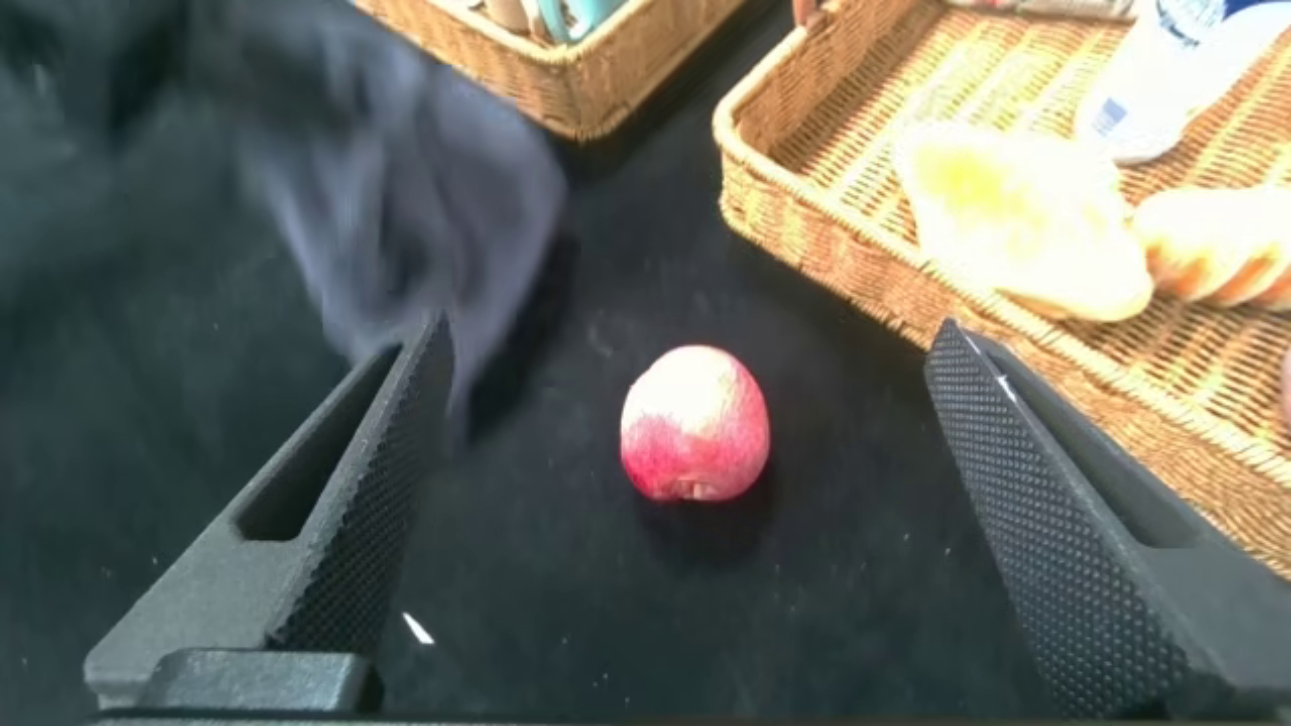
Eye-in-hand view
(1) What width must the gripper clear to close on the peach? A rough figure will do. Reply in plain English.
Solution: My estimate is 66 mm.
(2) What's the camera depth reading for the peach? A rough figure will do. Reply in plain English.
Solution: I'd estimate 275 mm.
